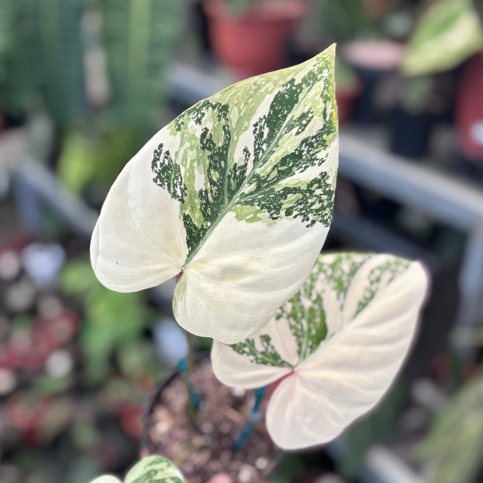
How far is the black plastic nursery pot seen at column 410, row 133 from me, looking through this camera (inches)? 48.5 in
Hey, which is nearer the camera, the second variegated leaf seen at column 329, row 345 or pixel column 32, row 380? The second variegated leaf seen at column 329, row 345
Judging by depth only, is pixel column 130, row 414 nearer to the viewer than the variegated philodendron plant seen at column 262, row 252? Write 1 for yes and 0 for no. 0
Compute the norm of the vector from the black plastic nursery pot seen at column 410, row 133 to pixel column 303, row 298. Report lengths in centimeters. 74.6 cm
